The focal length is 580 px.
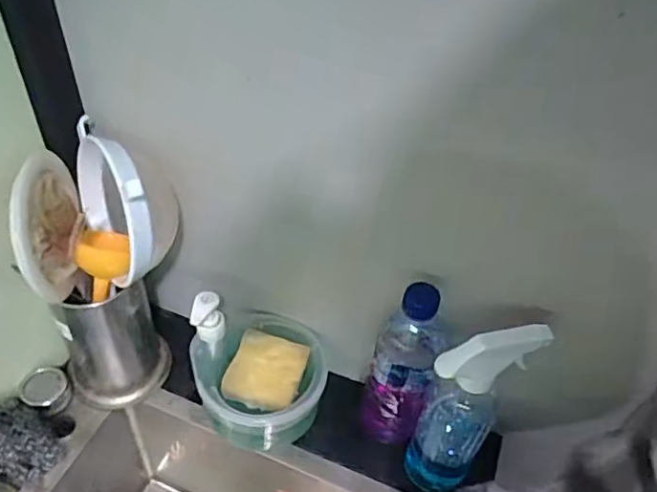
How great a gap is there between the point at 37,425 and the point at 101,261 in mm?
194

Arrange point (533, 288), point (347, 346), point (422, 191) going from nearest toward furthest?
point (422, 191) < point (533, 288) < point (347, 346)

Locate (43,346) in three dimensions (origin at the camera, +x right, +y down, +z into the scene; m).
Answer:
(-0.341, 0.120, 0.669)

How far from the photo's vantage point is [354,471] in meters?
0.621

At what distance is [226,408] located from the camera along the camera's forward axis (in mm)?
586

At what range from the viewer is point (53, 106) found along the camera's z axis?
21.01 inches

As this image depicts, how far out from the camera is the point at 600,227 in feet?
1.594

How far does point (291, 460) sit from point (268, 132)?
360 mm

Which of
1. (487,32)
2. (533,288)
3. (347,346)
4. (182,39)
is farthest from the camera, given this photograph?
(347,346)

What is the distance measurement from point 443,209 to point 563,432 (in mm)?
306

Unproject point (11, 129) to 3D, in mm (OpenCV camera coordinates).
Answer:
(-304, -112, 544)

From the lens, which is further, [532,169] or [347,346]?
[347,346]

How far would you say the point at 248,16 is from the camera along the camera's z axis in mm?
372

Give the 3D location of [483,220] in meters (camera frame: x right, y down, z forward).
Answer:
(0.130, -0.021, 0.498)

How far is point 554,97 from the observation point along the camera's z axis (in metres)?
0.394

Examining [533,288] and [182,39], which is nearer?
[182,39]

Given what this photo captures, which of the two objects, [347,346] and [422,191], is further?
[347,346]

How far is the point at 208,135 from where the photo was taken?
1.672 ft

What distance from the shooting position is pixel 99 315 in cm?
60.0

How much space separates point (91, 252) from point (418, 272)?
12.23 inches

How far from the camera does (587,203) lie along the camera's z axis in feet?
1.556

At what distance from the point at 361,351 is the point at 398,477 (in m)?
0.143

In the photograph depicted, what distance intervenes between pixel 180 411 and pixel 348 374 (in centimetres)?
20.7
